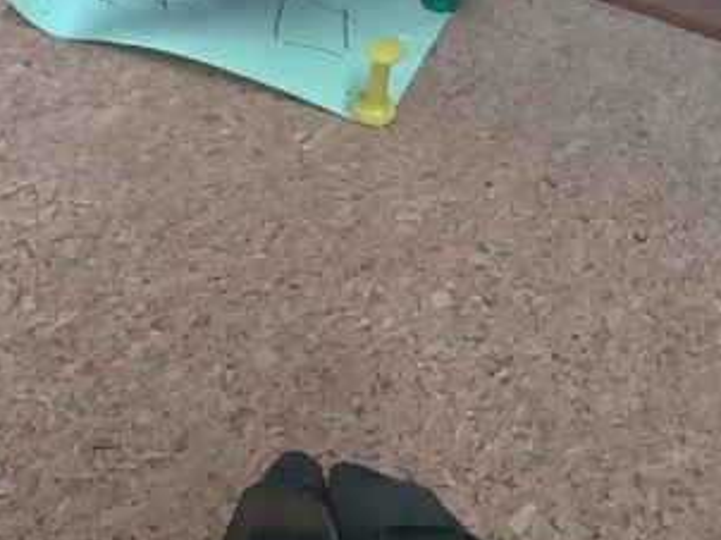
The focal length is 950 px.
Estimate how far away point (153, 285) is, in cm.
13.2
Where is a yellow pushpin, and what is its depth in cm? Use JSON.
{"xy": [376, 111], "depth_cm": 15.8}
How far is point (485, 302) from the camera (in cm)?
13.4
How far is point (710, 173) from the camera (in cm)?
15.7
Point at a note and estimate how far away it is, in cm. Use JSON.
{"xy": [297, 27], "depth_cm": 17.6}
